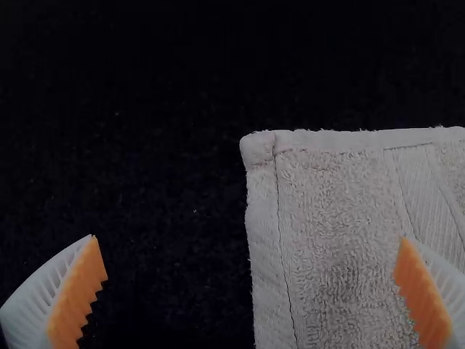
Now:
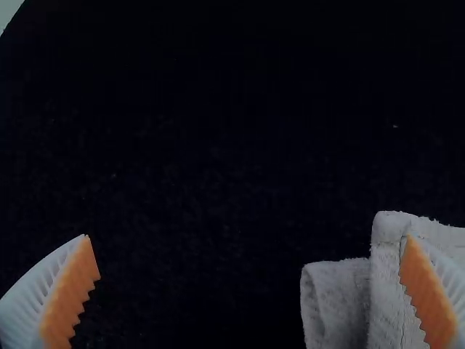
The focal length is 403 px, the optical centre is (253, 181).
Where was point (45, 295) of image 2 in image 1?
on the gripper
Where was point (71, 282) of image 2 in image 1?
on the gripper
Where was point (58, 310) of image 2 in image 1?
on the gripper
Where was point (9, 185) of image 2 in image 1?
out of view
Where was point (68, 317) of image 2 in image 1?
on the gripper
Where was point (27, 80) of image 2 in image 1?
out of view
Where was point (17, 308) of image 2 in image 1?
on the gripper
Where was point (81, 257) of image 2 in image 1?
on the gripper
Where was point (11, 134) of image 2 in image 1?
out of view
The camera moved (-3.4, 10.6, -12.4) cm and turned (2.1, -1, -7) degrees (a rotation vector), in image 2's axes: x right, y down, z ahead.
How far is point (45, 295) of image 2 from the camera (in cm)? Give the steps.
Same point in image 1: it moves with the camera, so can't triangulate
Estimated depth: about 8.3 cm
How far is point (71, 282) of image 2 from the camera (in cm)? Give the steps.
Same point in image 1: it moves with the camera, so can't triangulate
Estimated depth: about 9.4 cm
